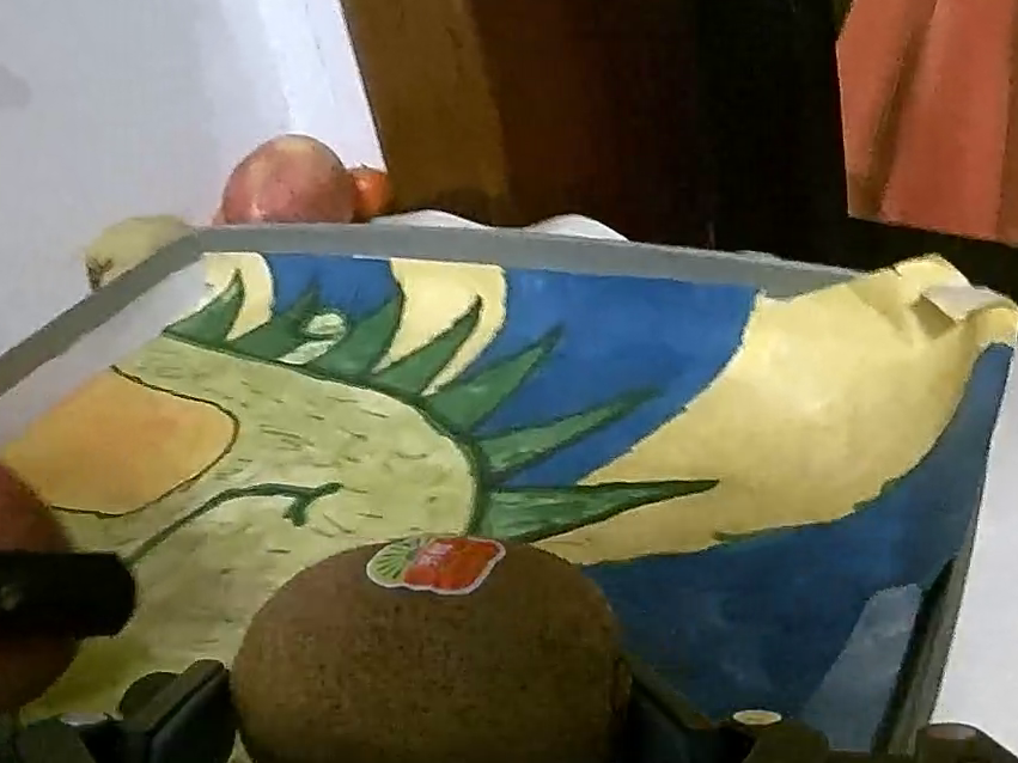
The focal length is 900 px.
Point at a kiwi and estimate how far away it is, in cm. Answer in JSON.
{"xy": [426, 694], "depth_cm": 11.0}
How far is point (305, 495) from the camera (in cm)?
27.9
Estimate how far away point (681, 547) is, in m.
0.222
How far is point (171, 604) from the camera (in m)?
0.251
